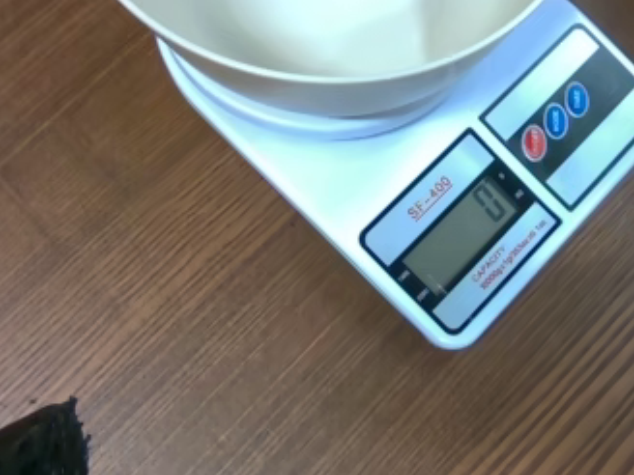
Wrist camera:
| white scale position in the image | column 517, row 211 |
